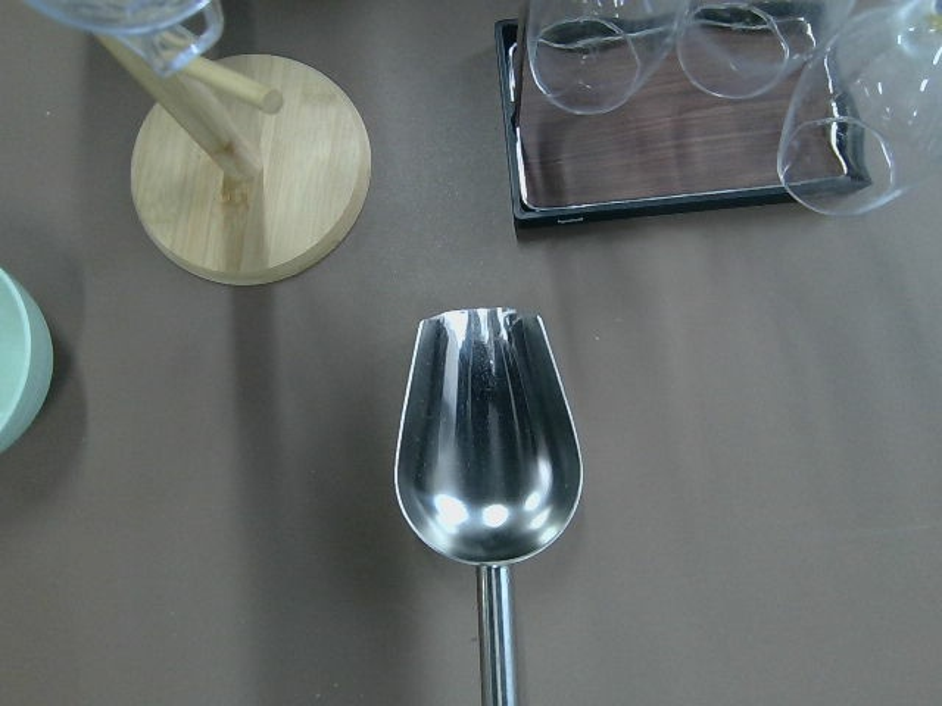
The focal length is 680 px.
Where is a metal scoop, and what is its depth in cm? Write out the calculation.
Position in the image: (489, 464)
Endpoints: (401, 507), (576, 507)
Apparent size = 576 - 401 = 175 px
Real size ≈ 9.0 cm
Depth = focal length · real size / apparent size = 680 · 9.0 / 175 = 35.0 cm
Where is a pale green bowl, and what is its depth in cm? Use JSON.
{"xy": [15, 403], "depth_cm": 35.8}
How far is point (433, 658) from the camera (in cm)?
37.6
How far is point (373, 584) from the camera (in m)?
0.384
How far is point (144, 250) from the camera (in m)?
0.427
